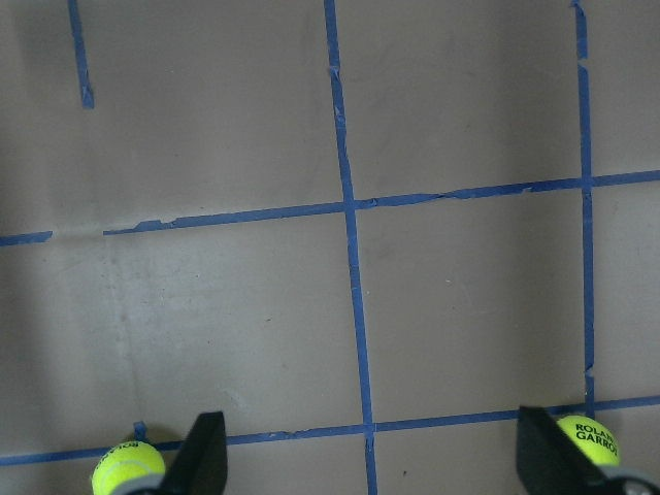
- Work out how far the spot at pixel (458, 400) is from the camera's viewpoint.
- 50.7 cm.
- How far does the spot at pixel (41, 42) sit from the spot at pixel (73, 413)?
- 37.8 cm.
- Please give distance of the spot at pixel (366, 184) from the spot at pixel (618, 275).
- 27.6 cm.
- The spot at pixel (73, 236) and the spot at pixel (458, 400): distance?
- 43.3 cm.
